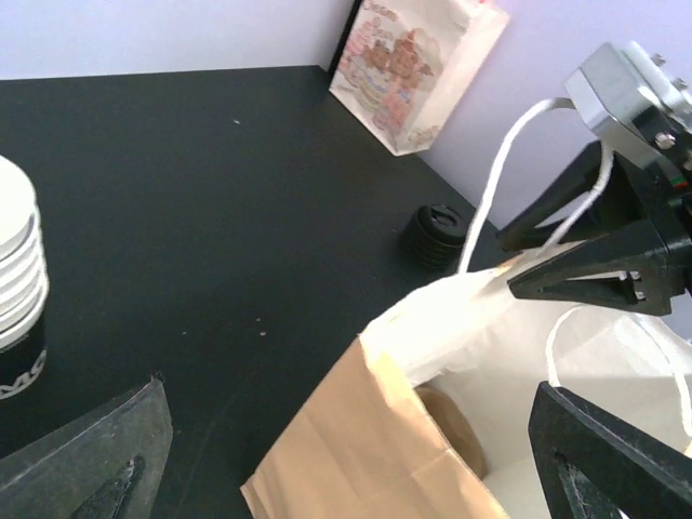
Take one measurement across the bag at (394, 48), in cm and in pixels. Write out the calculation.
Real size ≈ 23.3 cm
Edge pixels: (354, 23), (463, 91)
Size in the image = sqrt((463 - 354)^2 + (91 - 23)^2) = 128 px
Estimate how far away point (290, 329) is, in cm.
47.4
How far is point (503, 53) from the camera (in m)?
0.703
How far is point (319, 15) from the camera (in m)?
0.824
